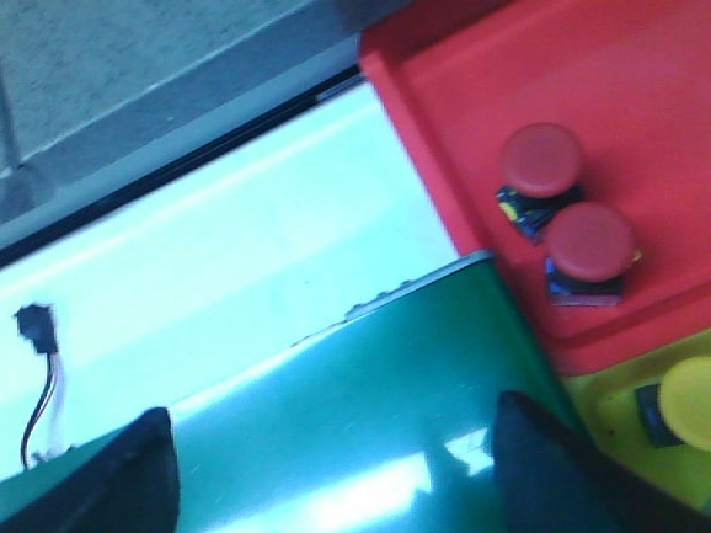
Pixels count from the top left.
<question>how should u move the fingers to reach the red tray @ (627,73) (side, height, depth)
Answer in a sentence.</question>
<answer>The move that takes the tool tip to the red tray, in its own frame, is 17.6 centimetres to the right, 6.0 centimetres up and 27.8 centimetres forward.</answer>
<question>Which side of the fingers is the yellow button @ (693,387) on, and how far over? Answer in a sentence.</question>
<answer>Taken left-right from the claw, the yellow button @ (693,387) is located 14.3 centimetres to the right.</answer>
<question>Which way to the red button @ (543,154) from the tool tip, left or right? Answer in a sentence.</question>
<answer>Compared with the jaws, the red button @ (543,154) is off to the right.</answer>
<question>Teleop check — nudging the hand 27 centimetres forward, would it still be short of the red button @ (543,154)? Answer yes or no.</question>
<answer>no</answer>
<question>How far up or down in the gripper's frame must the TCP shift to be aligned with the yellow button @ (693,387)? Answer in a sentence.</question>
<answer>In gripper coordinates, the vertical correction needed to align with the yellow button @ (693,387) is 5.3 centimetres down.</answer>
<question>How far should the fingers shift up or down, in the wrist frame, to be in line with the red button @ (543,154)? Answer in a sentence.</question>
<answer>Viewed through the wrist-mounted camera, the red button @ (543,154) is displaced vertically from the gripper's boresight by 2.8 centimetres up.</answer>
